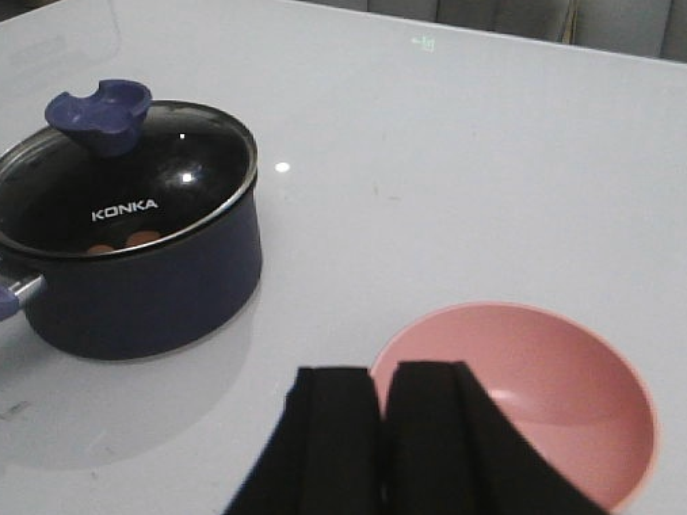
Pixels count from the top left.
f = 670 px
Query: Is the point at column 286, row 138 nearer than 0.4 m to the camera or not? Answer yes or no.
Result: no
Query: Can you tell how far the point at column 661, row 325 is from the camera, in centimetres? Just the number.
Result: 43.0
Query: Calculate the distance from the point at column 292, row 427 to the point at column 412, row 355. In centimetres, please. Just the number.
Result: 26.6
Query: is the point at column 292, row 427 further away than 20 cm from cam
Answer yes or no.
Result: no
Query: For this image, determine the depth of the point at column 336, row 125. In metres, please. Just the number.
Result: 0.665
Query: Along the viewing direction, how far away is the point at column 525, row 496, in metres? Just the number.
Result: 0.073
